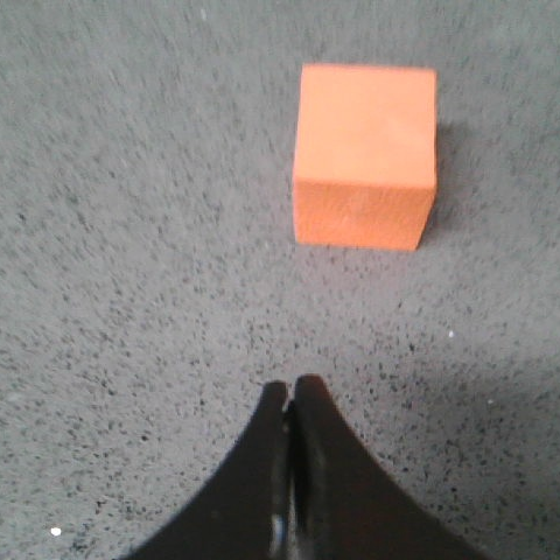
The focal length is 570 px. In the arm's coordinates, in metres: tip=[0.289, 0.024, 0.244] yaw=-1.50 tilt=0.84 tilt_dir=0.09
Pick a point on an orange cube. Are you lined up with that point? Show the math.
Orange cube: at (363, 169)
Going straight down, the gripper lands at: (316, 497)
Offset right in the image ≈ 0.023 m
Offset up in the image ≈ 0.115 m
Image right, in the arm's axes = (cos(yaw), sin(yaw)) = (cos(-1.50), sin(-1.50)) = (0.071, -0.997)
Image up, in the arm's axes = (-sin(yaw), cos(yaw)) = (0.997, 0.071)
Move = offset right × image right + offset up × image up = 0.023 × (0.071, -0.997) + 0.115 × (0.997, 0.071) = (0.116, -0.015) m
Goal = tip + move = (0.289, 0.024) + (0.116, -0.015) = (0.405, 0.009) m
Distance to move = √(0.116² + (-0.015)²) = 0.117 m
Lined up (within 0.02 m)? 0.117 ≥ 0.02, so no
